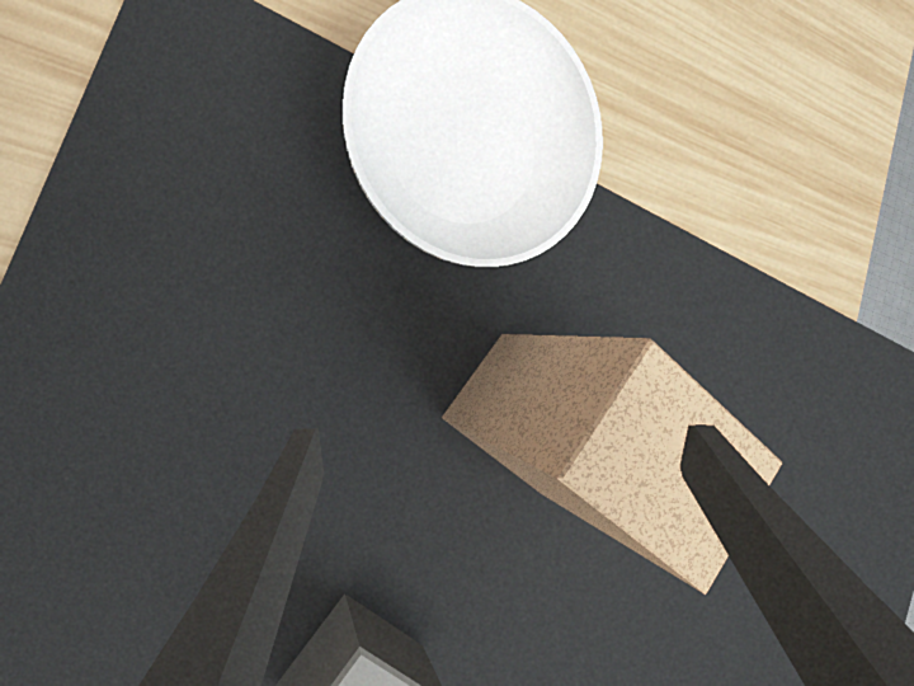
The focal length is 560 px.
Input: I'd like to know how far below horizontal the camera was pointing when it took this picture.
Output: 71 deg.
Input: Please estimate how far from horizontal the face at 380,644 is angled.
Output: 90 deg.
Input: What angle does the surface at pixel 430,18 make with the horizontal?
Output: 56 deg.
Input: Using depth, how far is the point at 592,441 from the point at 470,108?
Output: 13.7cm.
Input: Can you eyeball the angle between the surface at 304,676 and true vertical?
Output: 0 deg.
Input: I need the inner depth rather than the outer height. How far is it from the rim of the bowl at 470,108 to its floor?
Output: 1.9cm.
